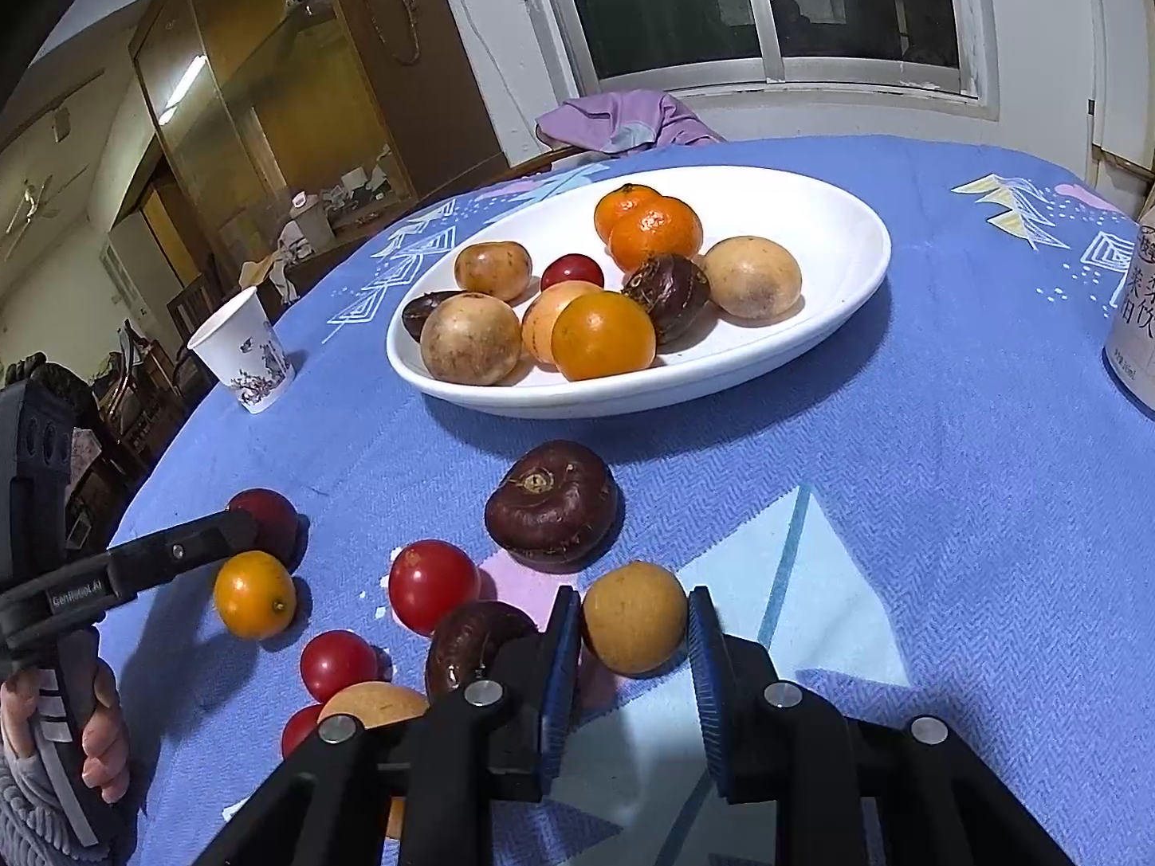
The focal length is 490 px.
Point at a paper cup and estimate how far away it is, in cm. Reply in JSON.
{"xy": [235, 342], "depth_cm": 26.0}
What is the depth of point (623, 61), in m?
1.042
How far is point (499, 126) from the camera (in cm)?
114.6
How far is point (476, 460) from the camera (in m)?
0.195
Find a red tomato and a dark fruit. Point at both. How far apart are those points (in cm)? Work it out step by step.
Red tomato: pixel (434, 576), depth ≈ 12.9 cm
Dark fruit: pixel (554, 507), depth ≈ 14.1 cm
Difference across the image ≈ 3.9 cm
Depth difference = 14.1 − 12.9 = 1.2 cm
Distance = √(difference across the image² + depth difference²) = √(3.9² + 1.2²) = 4.1 cm
